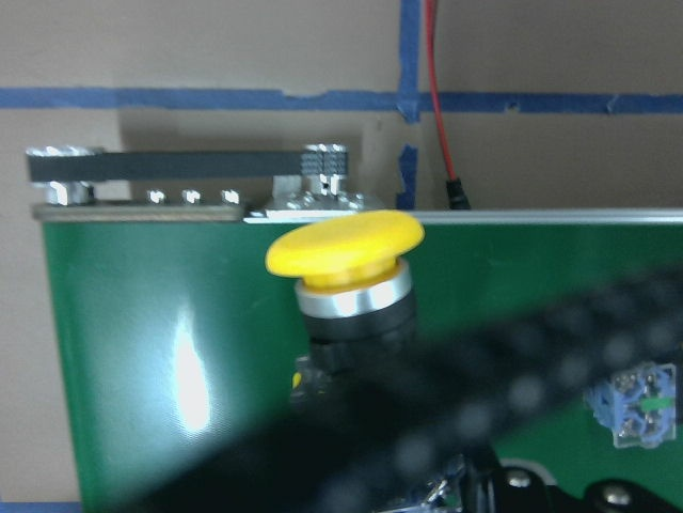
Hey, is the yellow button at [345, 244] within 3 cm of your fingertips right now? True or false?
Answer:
false
